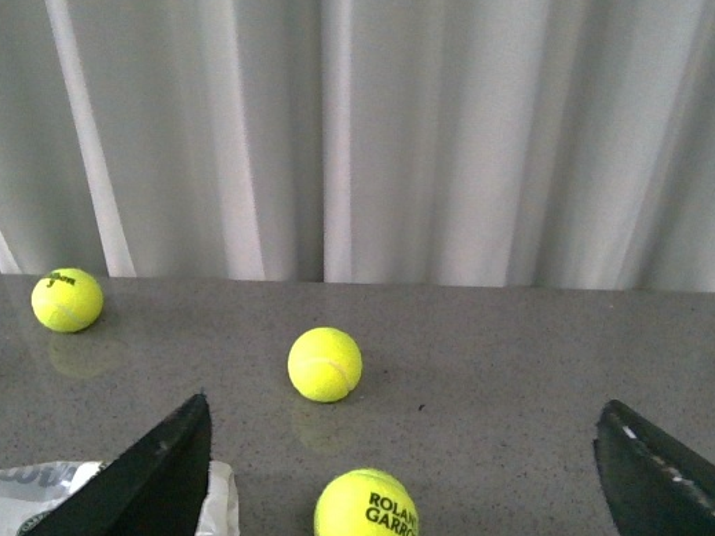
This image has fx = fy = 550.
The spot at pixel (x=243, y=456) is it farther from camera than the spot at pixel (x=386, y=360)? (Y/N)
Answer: N
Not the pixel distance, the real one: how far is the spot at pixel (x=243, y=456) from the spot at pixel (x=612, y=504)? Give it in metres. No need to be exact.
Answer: 0.39m
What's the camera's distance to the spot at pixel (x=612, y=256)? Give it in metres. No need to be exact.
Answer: 0.71m
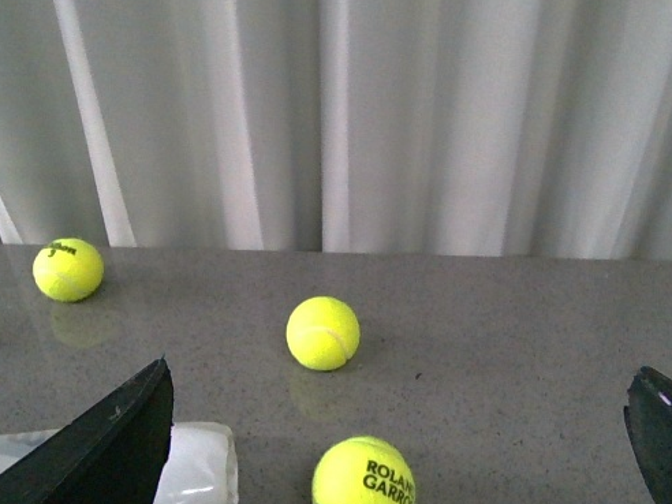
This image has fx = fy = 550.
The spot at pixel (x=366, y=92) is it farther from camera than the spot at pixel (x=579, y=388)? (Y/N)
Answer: Y
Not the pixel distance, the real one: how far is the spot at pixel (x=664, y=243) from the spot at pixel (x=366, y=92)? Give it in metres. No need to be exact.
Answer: 0.47m
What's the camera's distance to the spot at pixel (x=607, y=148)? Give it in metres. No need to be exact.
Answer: 0.65m
